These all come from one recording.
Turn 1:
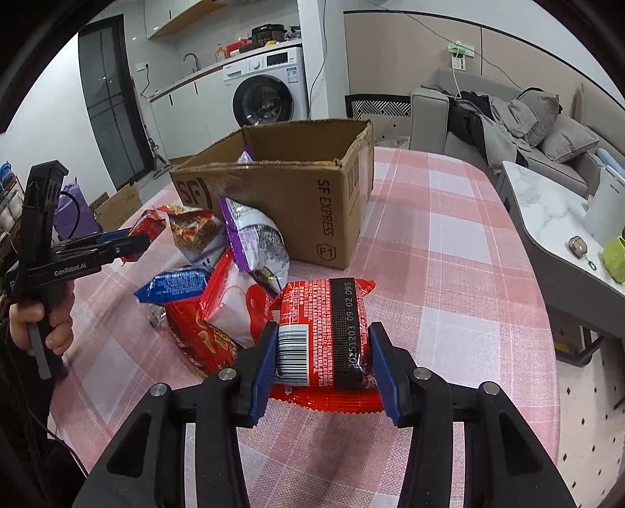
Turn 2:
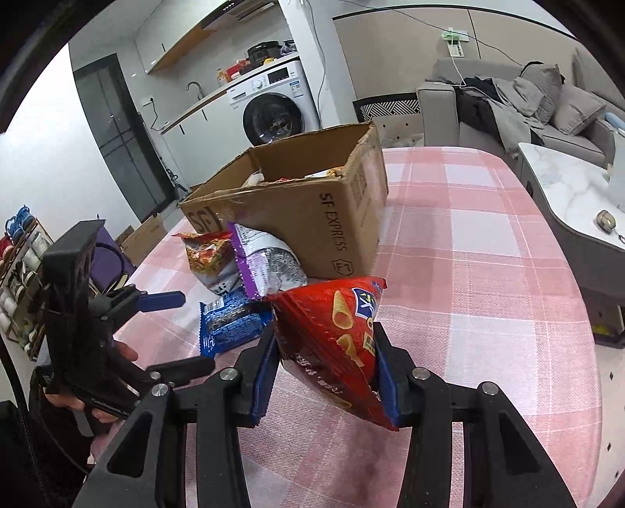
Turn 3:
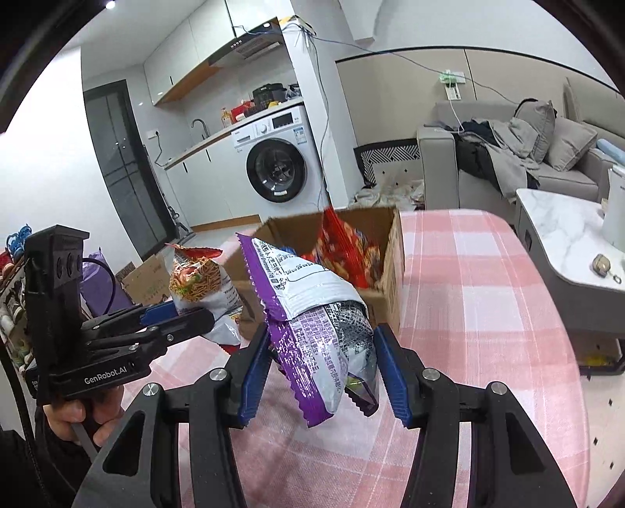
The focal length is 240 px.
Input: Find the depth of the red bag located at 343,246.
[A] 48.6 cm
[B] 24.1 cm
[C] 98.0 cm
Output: B
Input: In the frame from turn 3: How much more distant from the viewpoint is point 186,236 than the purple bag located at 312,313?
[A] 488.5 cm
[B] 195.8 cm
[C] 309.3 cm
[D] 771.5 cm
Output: C
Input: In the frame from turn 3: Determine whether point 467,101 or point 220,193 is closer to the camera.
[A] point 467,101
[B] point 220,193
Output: A
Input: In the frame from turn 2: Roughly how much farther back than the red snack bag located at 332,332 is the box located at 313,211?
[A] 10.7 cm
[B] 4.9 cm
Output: A
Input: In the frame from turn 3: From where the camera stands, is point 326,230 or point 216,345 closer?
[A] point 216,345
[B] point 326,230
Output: B
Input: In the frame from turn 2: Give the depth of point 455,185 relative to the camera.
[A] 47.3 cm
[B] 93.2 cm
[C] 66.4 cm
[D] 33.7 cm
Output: D
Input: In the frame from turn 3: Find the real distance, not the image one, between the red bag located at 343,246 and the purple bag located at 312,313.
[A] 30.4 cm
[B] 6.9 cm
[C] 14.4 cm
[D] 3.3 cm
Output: C
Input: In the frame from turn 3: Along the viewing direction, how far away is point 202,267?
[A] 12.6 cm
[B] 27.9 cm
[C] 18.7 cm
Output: C
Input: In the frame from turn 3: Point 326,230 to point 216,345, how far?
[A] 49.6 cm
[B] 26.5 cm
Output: B
